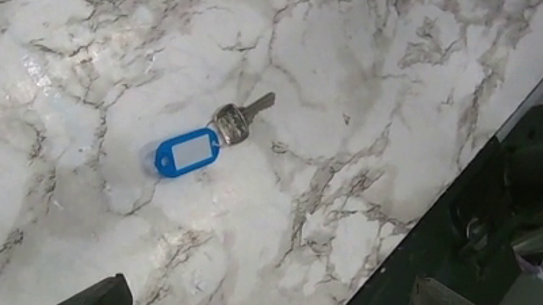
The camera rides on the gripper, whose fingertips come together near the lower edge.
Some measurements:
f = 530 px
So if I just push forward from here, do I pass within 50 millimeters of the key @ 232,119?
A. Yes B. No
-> B
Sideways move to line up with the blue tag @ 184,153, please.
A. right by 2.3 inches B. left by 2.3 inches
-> B
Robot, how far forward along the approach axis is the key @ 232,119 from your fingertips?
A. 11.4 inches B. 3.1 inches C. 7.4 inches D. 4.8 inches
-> C
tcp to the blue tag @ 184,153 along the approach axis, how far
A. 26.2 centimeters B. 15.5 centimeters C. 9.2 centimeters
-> B
